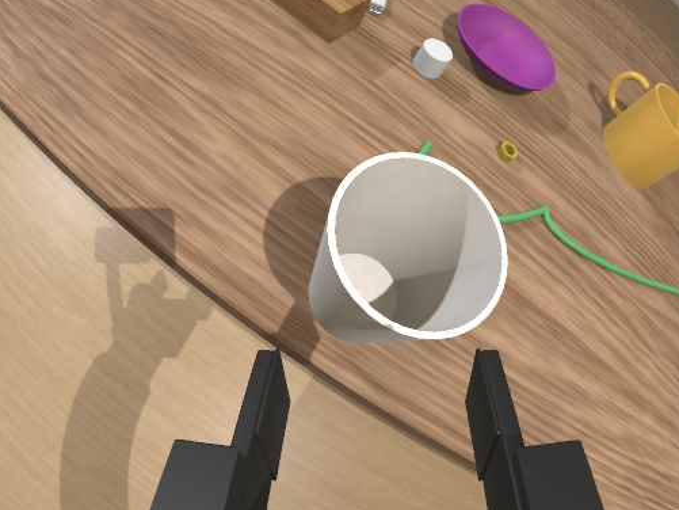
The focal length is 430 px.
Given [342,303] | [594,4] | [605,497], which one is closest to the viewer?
[342,303]

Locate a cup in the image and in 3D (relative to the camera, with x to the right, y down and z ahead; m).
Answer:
(407, 254), at (0.041, 0.000, 0.256)

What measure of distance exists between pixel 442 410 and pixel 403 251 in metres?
0.106

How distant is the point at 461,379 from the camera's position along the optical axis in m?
0.271

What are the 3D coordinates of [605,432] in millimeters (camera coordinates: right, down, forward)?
(215, 150, 287)

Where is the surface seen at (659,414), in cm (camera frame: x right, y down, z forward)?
(29.8, 15.7, 30.9)

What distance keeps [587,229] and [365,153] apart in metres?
0.221

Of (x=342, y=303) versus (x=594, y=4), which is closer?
(x=342, y=303)

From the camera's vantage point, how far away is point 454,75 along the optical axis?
14.51 inches

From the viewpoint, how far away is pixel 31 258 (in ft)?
2.528

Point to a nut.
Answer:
(508,149)

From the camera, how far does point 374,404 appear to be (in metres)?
0.255

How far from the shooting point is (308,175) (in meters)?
0.290

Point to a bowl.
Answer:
[504,48]

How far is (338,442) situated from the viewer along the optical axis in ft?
2.731

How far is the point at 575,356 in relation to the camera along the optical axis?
0.303 m

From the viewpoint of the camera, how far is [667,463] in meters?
0.294

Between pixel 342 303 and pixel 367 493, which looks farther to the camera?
pixel 367 493

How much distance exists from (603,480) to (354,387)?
23.1 centimetres

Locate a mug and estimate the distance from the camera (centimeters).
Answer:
(649,133), 34.7 centimeters

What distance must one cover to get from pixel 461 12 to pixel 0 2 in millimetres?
451

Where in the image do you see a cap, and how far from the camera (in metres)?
(433, 59), 0.335 metres
